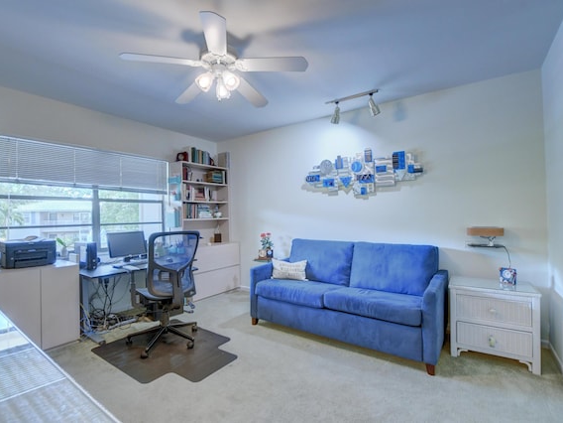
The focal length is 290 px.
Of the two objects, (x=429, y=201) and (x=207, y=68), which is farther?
(x=429, y=201)

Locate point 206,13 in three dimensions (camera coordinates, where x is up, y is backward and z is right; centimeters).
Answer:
(105, -152, -40)

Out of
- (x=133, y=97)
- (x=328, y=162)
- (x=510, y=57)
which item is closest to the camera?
(x=510, y=57)

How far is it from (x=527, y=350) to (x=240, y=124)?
12.7 feet

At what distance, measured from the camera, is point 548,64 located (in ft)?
7.77

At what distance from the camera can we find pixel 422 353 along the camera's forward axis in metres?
2.24

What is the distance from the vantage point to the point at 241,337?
2.93 meters

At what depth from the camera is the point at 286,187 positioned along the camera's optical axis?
4227 mm

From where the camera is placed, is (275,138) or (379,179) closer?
(379,179)

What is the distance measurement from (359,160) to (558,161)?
70.5 inches

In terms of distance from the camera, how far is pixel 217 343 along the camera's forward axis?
2789mm

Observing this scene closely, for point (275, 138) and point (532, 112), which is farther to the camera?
point (275, 138)

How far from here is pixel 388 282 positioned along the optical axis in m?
2.93

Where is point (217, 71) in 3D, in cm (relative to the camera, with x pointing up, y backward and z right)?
(105, -215, -48)

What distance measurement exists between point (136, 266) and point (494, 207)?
376 centimetres

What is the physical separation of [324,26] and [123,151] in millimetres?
2992

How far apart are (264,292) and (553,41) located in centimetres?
331

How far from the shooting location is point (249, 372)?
2275 millimetres

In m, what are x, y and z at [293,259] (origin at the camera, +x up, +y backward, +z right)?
(-0.61, -3.64, 0.16)

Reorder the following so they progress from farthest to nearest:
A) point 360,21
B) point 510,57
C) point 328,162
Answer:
point 328,162 > point 510,57 > point 360,21

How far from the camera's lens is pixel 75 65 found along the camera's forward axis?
2420 millimetres

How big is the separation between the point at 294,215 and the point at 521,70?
2870 mm

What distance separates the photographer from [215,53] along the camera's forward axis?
76.0 inches
